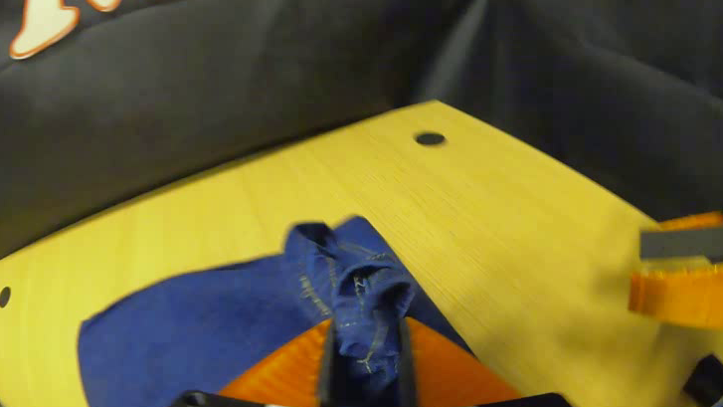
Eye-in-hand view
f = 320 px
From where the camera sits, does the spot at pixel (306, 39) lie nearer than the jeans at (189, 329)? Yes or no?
no

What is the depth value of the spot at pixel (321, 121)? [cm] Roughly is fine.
The camera is 55 cm from the spot at pixel (321, 121).

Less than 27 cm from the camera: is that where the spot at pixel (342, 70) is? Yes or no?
no

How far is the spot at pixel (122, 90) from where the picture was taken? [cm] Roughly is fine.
33 cm, roughly.

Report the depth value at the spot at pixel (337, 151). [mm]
Roughly 532 mm.

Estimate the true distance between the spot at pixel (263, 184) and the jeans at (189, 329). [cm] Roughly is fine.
30 cm or so.

